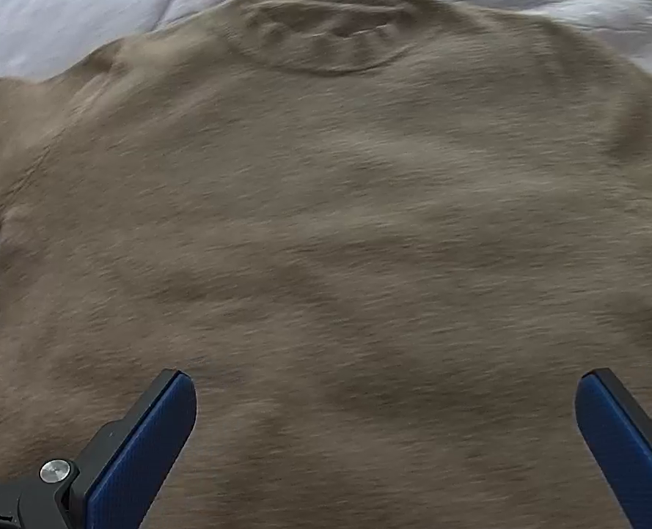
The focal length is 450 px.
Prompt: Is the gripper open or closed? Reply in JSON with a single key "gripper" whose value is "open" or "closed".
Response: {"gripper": "open"}

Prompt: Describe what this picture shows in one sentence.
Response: A brown knitted sweater is spread out on a white fabric surface, with the two blue-padded black fingers of a gripper visible at the bottom left and right.

Prompt: Along the viewing direction, how far away is the soft brown knitted sweater at <337, 214>, in mm? Format: JSON
Response: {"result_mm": 224}

